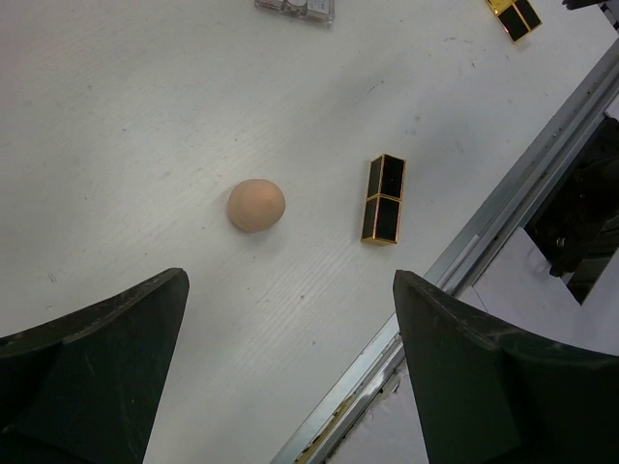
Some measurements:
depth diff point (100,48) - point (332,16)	-0.059m.
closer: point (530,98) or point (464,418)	Point (464,418).
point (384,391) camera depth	0.316m.
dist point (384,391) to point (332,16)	0.330m.
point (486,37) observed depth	0.405m.
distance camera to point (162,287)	0.125m.
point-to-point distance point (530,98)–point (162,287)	0.449m.
